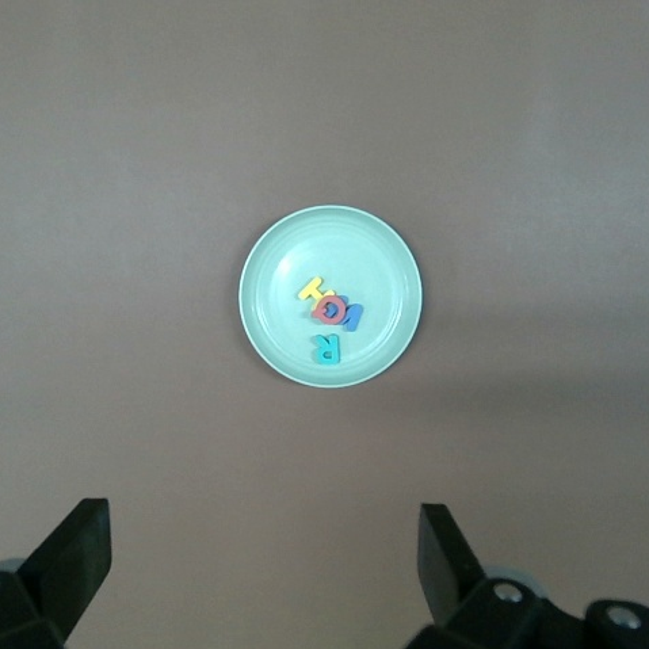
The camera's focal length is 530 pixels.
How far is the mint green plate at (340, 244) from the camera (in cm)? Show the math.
Physical span ≈ 19.8 cm
Edge pixels: (239, 296), (420, 296)
Span in pixels = 420 − 239 = 181 px
Depth = focal length × physical span / span in pixels = 530 × 19.8 / 181 = 58.0 cm
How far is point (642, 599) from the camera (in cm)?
64.0
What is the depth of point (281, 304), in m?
0.596
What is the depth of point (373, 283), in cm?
59.0
